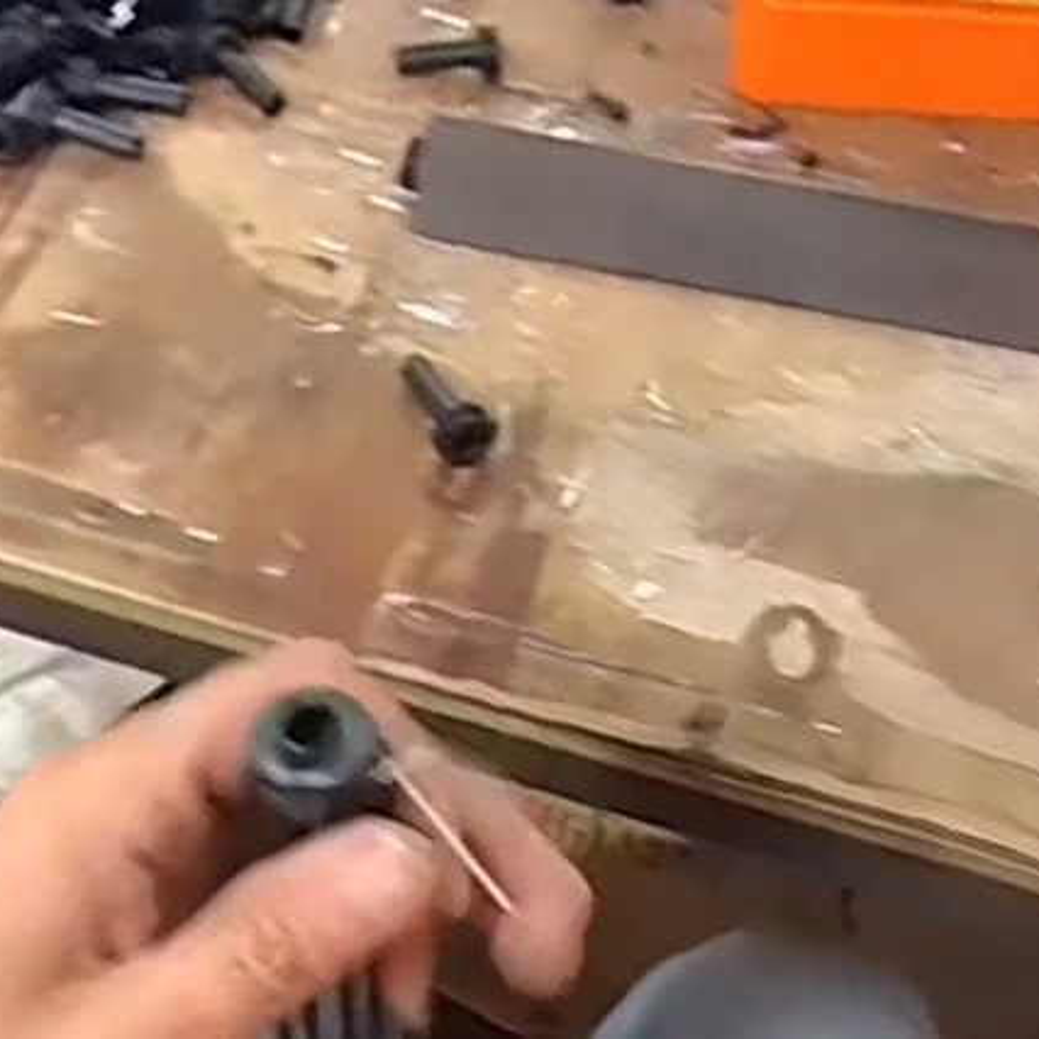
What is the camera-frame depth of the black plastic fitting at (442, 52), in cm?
52.7
